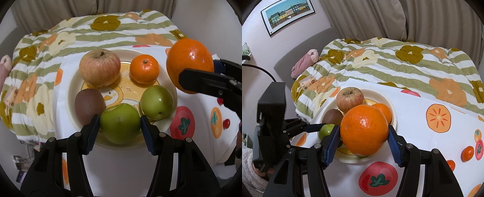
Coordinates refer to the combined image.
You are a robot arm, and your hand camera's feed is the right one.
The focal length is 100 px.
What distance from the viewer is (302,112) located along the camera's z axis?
0.669m

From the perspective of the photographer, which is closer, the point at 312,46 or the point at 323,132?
the point at 323,132

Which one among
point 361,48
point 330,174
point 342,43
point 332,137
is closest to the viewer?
point 332,137

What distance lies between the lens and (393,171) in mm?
147

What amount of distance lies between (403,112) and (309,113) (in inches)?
27.82

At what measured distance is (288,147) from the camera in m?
0.093

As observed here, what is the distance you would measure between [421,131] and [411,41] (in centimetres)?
111.8

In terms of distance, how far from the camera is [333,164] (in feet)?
0.603

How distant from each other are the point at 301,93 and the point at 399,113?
33.94 inches

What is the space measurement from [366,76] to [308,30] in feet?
3.804

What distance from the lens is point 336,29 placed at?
1217 mm

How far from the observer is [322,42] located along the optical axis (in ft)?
3.552

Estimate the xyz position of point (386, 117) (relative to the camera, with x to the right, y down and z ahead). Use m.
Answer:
(0.048, 0.037, 0.187)

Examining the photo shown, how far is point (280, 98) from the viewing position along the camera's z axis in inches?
2.72

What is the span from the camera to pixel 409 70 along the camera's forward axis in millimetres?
592

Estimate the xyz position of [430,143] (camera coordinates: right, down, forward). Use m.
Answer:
(0.153, 0.099, 0.157)

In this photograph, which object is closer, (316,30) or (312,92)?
(312,92)
